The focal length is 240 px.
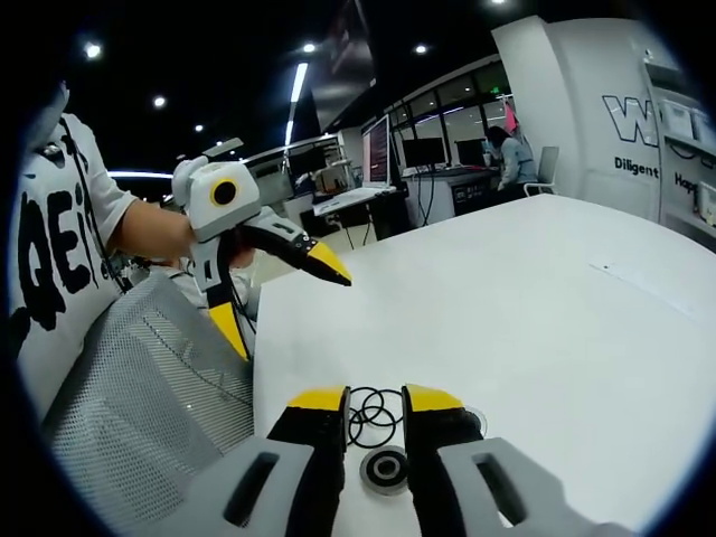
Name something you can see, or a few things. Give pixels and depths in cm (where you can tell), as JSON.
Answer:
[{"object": "rings", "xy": [375, 417]}, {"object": "wheel", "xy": [388, 468], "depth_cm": 12.6}]

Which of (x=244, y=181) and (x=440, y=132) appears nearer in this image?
(x=244, y=181)

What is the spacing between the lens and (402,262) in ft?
1.562

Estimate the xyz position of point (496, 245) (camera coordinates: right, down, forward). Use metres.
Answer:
(0.270, -0.063, 0.450)

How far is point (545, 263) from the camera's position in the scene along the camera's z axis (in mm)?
342

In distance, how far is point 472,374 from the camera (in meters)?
0.205

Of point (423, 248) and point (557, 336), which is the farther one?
point (423, 248)

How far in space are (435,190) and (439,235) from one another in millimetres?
1654

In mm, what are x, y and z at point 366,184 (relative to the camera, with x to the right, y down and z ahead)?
(-11, -357, 880)

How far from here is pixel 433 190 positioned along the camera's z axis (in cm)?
204.2

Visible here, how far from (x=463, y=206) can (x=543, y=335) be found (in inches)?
79.59

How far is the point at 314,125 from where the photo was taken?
12.876ft

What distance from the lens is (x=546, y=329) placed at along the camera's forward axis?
0.220 meters

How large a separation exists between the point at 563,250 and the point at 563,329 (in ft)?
0.839

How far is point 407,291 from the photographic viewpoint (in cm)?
37.4

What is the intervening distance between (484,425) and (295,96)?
12.506 feet

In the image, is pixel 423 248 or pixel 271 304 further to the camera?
pixel 423 248

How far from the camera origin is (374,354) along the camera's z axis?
26.7 centimetres
